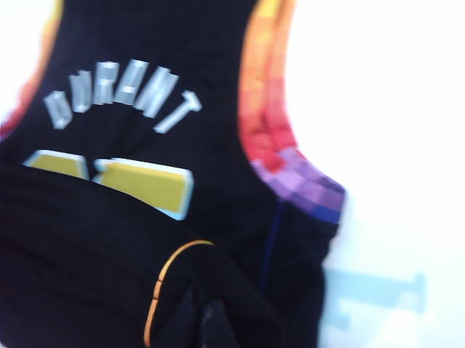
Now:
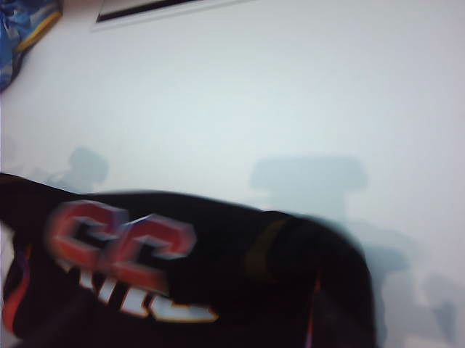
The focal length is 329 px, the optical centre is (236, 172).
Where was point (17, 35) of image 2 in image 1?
out of view
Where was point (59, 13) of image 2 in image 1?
out of view
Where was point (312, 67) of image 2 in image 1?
out of view
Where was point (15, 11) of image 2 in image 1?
out of view
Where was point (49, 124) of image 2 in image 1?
out of view
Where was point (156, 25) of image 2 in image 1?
out of view
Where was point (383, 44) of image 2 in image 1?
out of view
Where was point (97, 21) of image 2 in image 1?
out of view
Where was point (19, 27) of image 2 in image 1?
out of view
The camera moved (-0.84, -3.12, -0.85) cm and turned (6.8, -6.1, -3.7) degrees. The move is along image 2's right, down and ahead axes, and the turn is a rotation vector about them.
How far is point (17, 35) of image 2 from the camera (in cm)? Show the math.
Same point in image 1: out of view, so can't triangulate
Estimated depth ≈ 62.2 cm
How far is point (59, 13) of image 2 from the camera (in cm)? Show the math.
Same point in image 1: out of view, so can't triangulate
Estimated depth ≈ 60.8 cm
